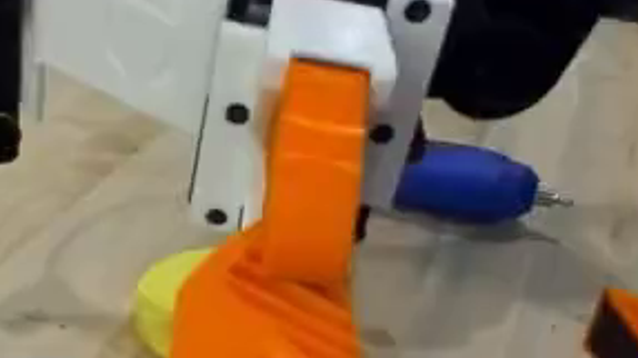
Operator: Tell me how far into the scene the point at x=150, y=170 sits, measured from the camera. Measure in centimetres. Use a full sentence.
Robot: The distance between the lens and the point at x=150, y=170 is 56.8 centimetres.
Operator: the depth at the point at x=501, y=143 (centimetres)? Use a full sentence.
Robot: From the viewpoint of this photo, the point at x=501, y=143 is 65.2 centimetres away.
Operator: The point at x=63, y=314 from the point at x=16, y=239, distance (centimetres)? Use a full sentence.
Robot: Between the point at x=63, y=314 and the point at x=16, y=239, the distance is 8.3 centimetres.
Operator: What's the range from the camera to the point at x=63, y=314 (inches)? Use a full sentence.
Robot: The depth of the point at x=63, y=314 is 16.6 inches.
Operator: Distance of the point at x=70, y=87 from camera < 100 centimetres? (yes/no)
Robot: yes
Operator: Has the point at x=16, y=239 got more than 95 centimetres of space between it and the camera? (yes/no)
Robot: no
